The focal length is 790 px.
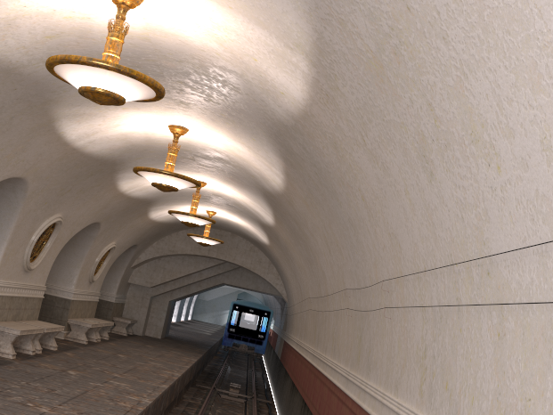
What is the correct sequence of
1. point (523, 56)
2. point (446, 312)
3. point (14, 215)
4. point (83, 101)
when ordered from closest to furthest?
point (523, 56)
point (446, 312)
point (83, 101)
point (14, 215)

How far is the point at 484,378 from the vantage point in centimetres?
415

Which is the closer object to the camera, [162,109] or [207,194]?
[162,109]

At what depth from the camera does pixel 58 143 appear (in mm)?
11279

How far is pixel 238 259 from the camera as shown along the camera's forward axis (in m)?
25.5

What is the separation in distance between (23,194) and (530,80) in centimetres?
1049

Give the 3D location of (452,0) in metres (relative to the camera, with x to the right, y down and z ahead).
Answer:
(0.73, -0.86, 3.42)

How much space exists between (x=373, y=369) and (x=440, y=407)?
8.90 ft

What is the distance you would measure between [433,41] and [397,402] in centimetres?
329

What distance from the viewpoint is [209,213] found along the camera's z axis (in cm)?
2085

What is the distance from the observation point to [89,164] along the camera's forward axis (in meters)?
13.1

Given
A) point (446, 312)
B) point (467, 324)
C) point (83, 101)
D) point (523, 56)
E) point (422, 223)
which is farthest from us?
point (83, 101)

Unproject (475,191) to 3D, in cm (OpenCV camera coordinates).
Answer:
(99, -8, 409)

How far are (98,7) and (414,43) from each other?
150 inches

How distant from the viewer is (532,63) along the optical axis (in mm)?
3018

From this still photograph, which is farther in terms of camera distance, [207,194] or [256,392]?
[256,392]

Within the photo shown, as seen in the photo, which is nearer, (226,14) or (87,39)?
(226,14)

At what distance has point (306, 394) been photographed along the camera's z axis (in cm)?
1408

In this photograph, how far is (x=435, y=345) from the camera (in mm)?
5276

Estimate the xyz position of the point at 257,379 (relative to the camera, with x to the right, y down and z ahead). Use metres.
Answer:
(-0.76, 7.05, 32.10)

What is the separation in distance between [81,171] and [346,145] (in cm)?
764

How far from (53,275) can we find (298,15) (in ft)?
48.7

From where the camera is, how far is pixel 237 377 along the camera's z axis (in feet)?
107
